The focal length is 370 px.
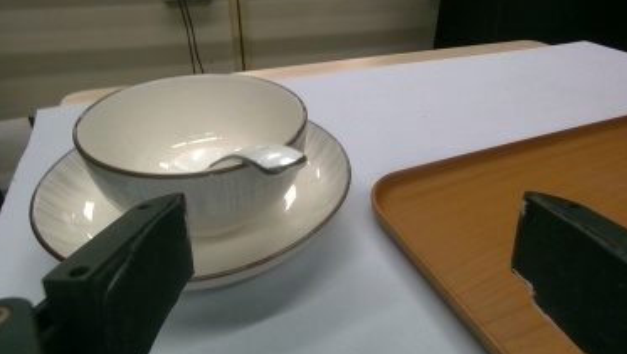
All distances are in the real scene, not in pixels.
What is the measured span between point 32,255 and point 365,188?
0.679 ft

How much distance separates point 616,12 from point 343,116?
1.324m

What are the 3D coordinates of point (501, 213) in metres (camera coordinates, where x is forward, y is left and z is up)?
(0.235, -0.122, -0.024)

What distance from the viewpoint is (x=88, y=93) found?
44.7 centimetres

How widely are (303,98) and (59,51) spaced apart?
1166 mm

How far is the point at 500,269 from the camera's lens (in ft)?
0.644

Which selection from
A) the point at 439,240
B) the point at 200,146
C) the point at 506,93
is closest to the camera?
the point at 439,240

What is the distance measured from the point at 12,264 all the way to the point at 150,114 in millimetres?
111

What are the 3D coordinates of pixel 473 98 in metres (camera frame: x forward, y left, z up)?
(0.402, -0.176, 0.087)

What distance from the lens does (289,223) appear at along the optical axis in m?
0.212

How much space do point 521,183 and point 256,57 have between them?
1375mm

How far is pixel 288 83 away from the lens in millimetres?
422

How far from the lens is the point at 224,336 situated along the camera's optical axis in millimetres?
165

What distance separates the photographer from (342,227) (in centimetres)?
22.6

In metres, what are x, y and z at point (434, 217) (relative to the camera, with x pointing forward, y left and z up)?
(0.230, -0.077, -0.026)

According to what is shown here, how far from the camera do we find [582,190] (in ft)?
0.844

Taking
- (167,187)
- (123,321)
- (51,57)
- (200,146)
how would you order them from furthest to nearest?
(51,57), (200,146), (167,187), (123,321)

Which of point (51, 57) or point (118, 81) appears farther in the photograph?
point (118, 81)

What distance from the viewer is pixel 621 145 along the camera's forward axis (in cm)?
31.4

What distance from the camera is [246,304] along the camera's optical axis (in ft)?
0.589

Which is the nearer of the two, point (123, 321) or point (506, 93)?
point (123, 321)

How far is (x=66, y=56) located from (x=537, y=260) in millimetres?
1454

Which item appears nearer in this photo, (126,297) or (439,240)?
(126,297)
